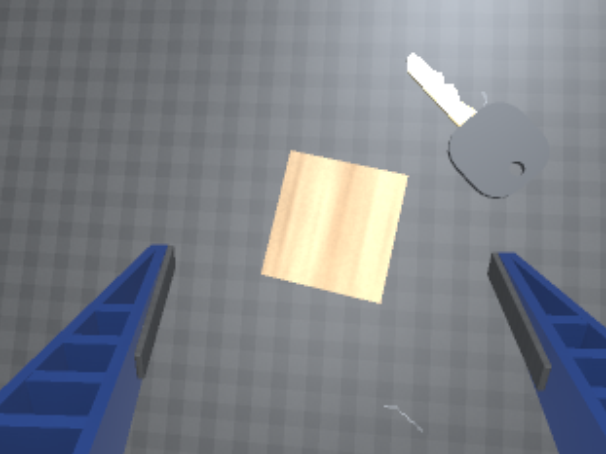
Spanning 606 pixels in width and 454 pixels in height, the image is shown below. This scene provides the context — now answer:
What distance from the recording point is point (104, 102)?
0.184m

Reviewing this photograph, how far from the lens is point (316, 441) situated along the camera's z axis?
0.564 feet

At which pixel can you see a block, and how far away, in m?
(336, 227), 0.159 m

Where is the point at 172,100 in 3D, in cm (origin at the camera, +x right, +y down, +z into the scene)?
(-3.9, -3.7, 18.3)

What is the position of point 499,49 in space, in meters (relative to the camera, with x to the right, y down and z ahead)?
(0.055, -0.050, 0.178)

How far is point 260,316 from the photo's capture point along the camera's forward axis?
0.176 meters

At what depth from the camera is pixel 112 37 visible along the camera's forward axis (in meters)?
0.186

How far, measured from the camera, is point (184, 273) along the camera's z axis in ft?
0.585

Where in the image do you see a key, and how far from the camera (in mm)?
(486, 137), 173 mm

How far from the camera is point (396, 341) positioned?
17.3 cm

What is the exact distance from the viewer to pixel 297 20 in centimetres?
18.2

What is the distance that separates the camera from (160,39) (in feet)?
0.606
